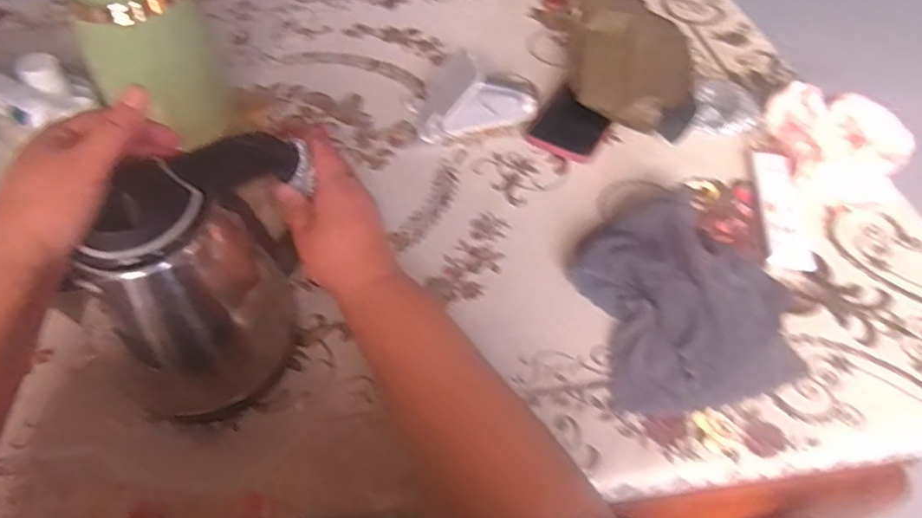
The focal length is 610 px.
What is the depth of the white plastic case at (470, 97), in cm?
68.8
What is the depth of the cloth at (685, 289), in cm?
52.4
